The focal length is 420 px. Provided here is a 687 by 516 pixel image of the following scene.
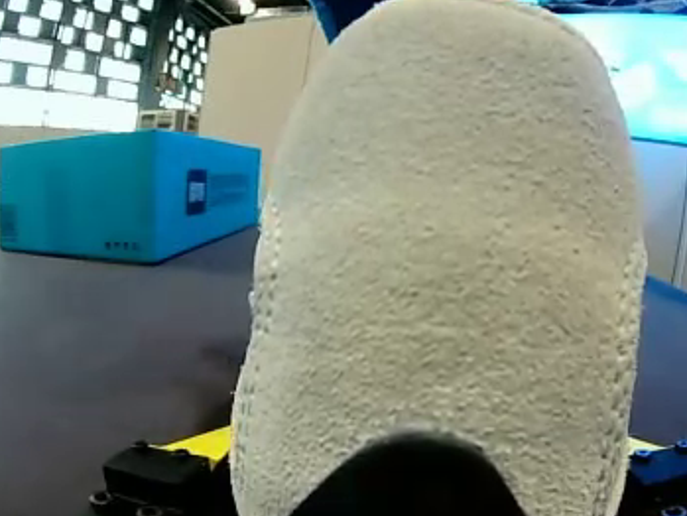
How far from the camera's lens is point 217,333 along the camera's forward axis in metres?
0.254

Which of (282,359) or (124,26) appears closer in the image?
(282,359)

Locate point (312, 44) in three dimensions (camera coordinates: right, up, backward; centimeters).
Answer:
(-23.8, 131.4, -234.0)

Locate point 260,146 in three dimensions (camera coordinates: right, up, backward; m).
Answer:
(-0.542, 0.703, -2.567)

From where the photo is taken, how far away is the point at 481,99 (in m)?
0.058

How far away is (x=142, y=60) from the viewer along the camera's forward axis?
606.7 centimetres

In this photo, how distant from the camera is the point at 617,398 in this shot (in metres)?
0.048

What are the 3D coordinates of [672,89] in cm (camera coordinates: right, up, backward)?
(142.1, 78.3, -131.2)

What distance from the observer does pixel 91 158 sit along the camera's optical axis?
0.396m

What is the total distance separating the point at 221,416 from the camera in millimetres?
165

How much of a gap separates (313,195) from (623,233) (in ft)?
0.161

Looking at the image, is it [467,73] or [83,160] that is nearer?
[467,73]

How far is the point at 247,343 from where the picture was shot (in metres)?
0.244

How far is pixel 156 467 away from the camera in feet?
0.228

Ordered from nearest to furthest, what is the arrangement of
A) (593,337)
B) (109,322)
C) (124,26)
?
(593,337) → (109,322) → (124,26)

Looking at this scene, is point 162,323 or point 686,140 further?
point 686,140

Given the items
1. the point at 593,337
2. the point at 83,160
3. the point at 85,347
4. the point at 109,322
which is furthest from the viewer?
the point at 83,160

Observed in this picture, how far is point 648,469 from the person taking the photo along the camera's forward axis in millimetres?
58

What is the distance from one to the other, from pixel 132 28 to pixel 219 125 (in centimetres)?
524.8

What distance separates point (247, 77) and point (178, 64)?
193.97 inches

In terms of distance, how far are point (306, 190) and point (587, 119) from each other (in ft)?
0.155

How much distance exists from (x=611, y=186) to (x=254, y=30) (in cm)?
289.2

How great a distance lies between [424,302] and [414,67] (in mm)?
37
